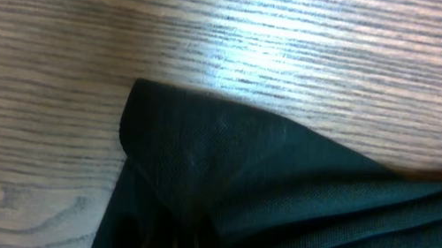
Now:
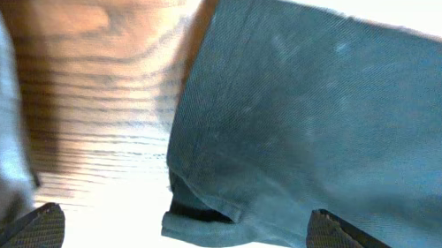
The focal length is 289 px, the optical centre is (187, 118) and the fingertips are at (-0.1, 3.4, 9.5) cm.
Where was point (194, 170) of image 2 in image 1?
out of view
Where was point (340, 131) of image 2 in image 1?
out of view
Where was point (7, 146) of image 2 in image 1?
out of view
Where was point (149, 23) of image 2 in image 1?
[46, 201]
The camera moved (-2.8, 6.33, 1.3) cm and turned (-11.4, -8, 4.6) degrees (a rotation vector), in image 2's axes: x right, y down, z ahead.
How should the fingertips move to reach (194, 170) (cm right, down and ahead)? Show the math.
Same point in image 1: out of view, so can't triangulate
Depth by eye ≈ 17.6 cm
Right of the camera = (x − centre x) × depth / focal length = (194 − 187) × 17.6 / 289 = 0.4 cm
Down from the camera = (y − centre y) × depth / focal length = (170 − 118) × 17.6 / 289 = 3.2 cm
From the fingertips = (right, down, depth) − fingertips = (0.4, 3.2, 17.6) − (-0.1, 3.4, 9.5) = (0.5, -0.2, 8.1) cm
Between the fingers? no
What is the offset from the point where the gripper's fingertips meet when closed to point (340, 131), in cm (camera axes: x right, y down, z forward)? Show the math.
Same point in image 1: out of view, so can't triangulate
Depth by eye ≈ 15.7 cm
Right of the camera = (x − centre x) × depth / focal length = (340 − 187) × 15.7 / 289 = 8.3 cm
Down from the camera = (y − centre y) × depth / focal length = (131 − 118) × 15.7 / 289 = 0.7 cm
From the fingertips = (right, down, depth) − fingertips = (8.3, 0.7, 15.7) − (-0.1, 3.4, 9.5) = (8.4, -2.7, 6.2) cm
Between the fingers? no
